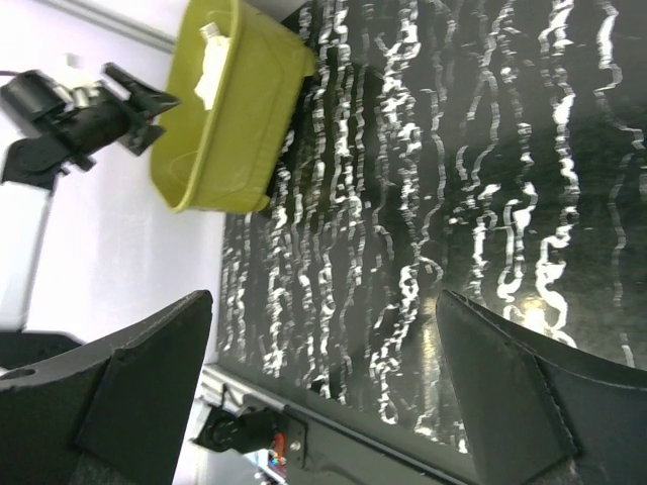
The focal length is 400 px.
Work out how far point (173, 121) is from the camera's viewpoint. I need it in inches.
33.0 in
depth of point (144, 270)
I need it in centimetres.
84.7 cm
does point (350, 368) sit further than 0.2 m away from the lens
yes
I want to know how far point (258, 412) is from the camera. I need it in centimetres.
68.3 cm
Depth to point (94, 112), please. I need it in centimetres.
56.8 cm
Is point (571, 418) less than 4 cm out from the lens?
no
